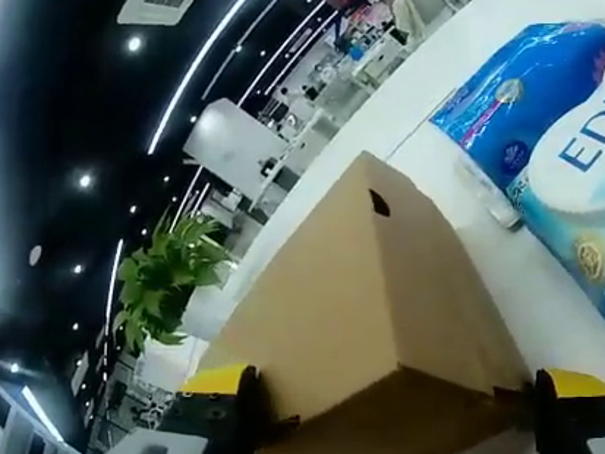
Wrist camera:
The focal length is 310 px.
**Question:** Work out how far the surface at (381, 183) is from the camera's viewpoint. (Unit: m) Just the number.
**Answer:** 0.153

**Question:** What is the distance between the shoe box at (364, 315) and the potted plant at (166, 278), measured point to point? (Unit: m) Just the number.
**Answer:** 0.675

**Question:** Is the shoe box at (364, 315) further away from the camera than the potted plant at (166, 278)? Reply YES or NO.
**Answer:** NO

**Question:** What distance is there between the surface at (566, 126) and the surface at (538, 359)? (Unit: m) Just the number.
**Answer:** 0.106

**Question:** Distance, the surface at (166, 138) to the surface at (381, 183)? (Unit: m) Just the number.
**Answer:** 5.545

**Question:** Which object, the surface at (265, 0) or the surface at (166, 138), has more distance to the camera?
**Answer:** surface at (166, 138)

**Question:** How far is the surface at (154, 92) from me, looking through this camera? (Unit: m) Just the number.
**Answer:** 3.436

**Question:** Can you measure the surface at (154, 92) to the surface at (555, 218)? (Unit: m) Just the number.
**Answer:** 4.313

